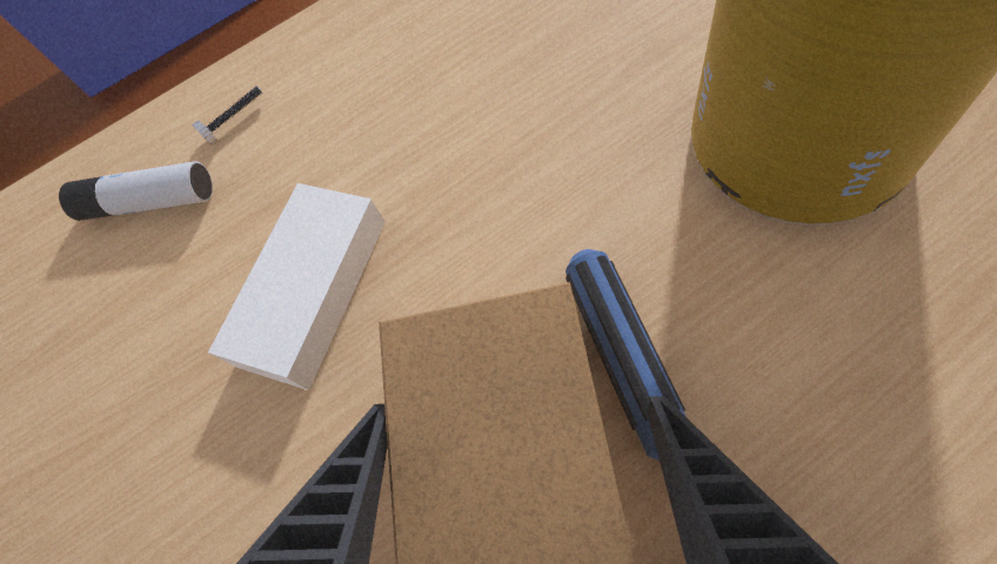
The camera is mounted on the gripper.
[INFO] tool-frame move to the screwdriver: right by 28 millimeters, up by 8 millimeters, forward by 18 millimeters
[INFO] fingertip line-up move for the battery: left by 131 millimeters, up by 22 millimeters
[INFO] the bolt vs the block at pixel (300,286) nearest fingers: the block
[INFO] the battery approach depth from the fingertips: 87 millimeters
[INFO] gripper approach offset of the spot at pixel (209,382): 36 millimeters
[INFO] side shift to align with the box at pixel (499,436): left by 5 millimeters
[INFO] the spot at pixel (196,488) approach depth from the fingertips: 9 millimeters
[INFO] Image up/down needed from the gripper axis for the spot at pixel (196,488): down
